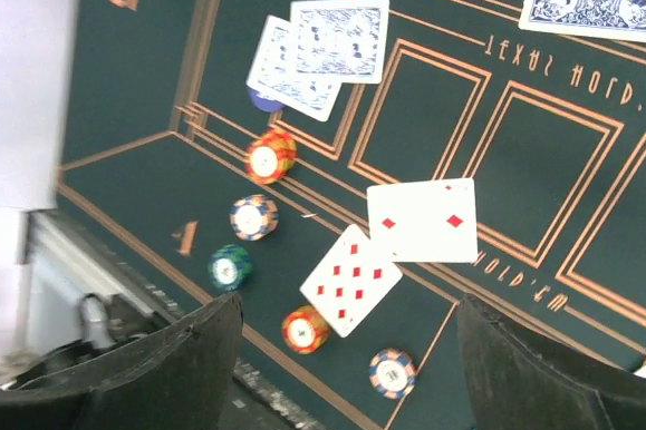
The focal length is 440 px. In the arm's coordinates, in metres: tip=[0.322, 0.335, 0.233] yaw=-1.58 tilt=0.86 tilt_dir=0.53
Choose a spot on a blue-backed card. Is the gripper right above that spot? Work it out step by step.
Blue-backed card: pixel (637, 7)
Spot straight below the gripper: (493, 236)
Error right in the image: about 0.080 m
Error up in the image: about 0.144 m
Image right, in the arm's axes = (cos(yaw), sin(yaw)) = (cos(-1.58), sin(-1.58)) = (-0.009, -1.000)
Image up, in the arm's axes = (-sin(yaw), cos(yaw)) = (1.000, -0.009)
Move = error right * image right + error up * image up = 0.080 * (-0.009, -1.000) + 0.144 * (1.000, -0.009) = (0.143, -0.081) m
New position = tip + move = (0.322, 0.335) + (0.143, -0.081) = (0.465, 0.254) m
Distance to move = sqrt(0.143^2 + (-0.081)^2) = 0.164 m
Lined up (within 0.02 m)? 0.164 >= 0.02, so no
